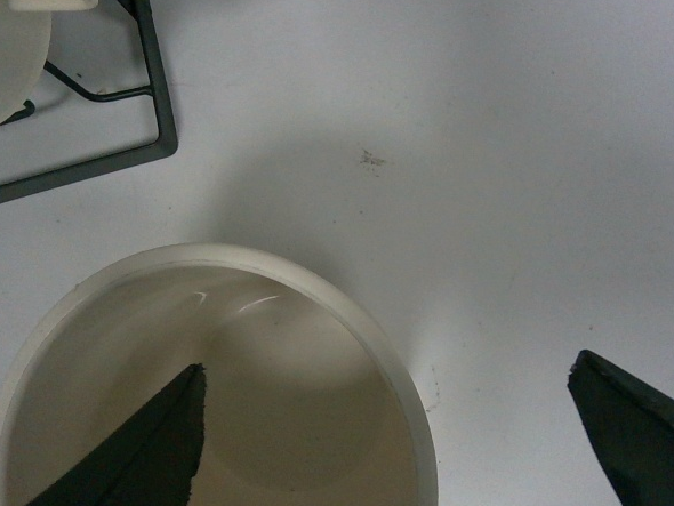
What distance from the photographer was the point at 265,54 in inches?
7.43

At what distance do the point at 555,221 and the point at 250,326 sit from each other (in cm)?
12.2

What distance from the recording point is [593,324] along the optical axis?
0.543 feet

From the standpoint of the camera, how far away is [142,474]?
7.1cm

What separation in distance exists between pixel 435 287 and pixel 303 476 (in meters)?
0.087

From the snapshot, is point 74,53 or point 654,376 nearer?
point 654,376

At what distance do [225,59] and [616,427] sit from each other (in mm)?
184

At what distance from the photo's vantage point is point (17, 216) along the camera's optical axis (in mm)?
194

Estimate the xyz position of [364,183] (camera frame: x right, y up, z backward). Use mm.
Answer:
(11, 27, -179)

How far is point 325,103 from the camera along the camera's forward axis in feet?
0.603

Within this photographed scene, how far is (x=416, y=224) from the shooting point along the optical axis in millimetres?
175

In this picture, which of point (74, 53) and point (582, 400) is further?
point (74, 53)

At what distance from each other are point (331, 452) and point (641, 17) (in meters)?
0.201

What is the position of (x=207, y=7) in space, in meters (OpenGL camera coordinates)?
(-0.055, 0.104, -0.193)

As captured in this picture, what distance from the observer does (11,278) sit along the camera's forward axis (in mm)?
191

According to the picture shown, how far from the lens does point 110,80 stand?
0.186 meters

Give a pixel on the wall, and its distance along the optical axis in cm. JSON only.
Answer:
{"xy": [406, 379], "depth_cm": 9.0}

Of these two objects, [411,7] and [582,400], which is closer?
[582,400]
